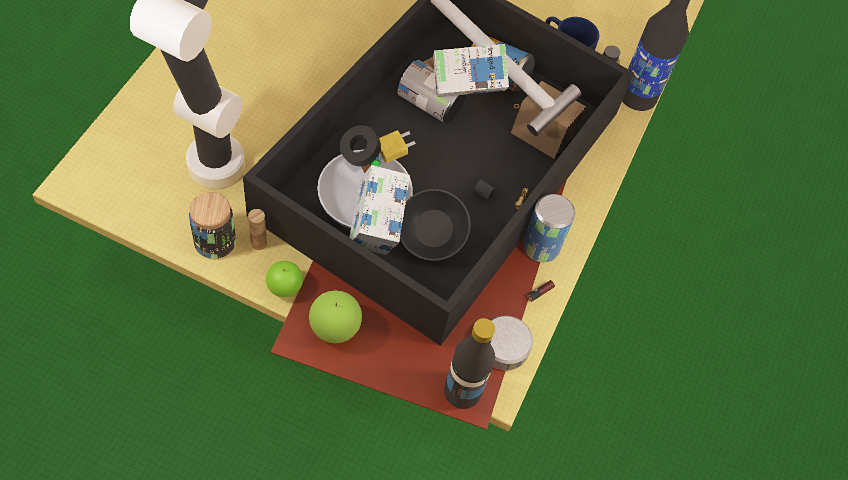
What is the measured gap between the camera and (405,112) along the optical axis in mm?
1852

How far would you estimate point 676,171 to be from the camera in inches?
106.43

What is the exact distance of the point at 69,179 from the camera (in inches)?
67.60

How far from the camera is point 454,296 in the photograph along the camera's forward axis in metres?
1.536

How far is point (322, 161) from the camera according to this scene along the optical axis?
1.779m

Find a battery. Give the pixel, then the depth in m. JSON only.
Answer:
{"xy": [540, 291], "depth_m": 1.677}

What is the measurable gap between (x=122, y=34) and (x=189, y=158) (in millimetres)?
1197

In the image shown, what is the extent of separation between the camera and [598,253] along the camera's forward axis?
2.548 m

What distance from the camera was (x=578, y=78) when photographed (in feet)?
6.150

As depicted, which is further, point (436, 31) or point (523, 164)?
point (436, 31)

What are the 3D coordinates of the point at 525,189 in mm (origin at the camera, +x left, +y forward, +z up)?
(-179, 1776, 89)

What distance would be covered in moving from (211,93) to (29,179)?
1164mm

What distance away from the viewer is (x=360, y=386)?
2.305m

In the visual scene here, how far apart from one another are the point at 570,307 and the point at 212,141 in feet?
3.690

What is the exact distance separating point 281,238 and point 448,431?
782mm

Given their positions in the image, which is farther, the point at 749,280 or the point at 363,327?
the point at 749,280

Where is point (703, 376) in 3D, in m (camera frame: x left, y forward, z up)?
(-0.668, 2.402, -0.326)

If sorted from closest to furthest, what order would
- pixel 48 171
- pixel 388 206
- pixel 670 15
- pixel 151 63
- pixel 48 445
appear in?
pixel 388 206
pixel 670 15
pixel 151 63
pixel 48 445
pixel 48 171
